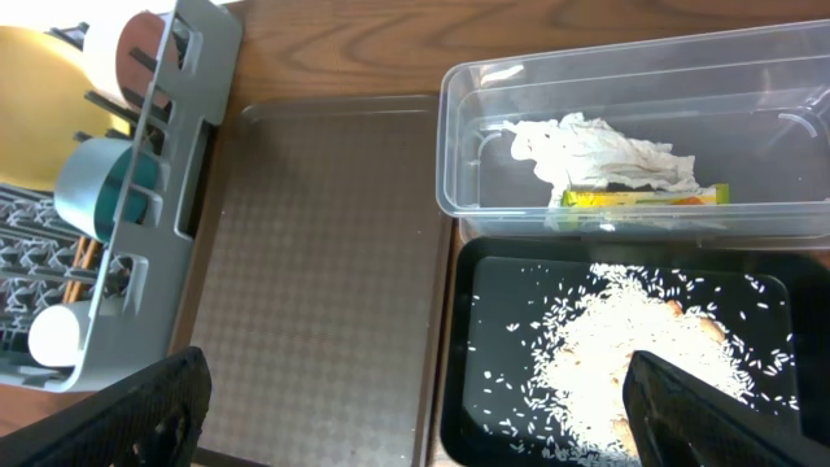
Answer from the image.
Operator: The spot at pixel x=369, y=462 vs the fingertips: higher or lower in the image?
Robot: The spot at pixel x=369, y=462 is lower in the image.
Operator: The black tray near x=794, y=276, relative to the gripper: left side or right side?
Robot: Compared with the jaws, the black tray near x=794, y=276 is off to the right.
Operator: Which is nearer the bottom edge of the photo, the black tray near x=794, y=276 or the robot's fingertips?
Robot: The robot's fingertips are nearer the bottom of the photo than the black tray near x=794, y=276.
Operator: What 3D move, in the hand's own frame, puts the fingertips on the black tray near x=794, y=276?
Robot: In the end effector's own frame, reaching the black tray near x=794, y=276 takes a move of 29.7 cm to the right, 9.6 cm down and 21.2 cm forward.
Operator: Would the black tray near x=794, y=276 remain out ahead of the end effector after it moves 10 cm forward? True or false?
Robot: true
